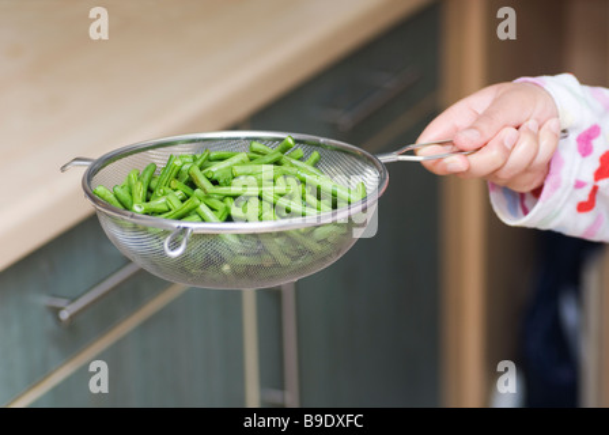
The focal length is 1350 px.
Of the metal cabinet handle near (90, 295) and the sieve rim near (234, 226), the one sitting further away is the metal cabinet handle.
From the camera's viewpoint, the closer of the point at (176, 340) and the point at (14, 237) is the point at (14, 237).
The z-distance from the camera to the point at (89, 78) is one hundred eighteen centimetres.
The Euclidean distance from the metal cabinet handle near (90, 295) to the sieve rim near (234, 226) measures twenty-three centimetres.
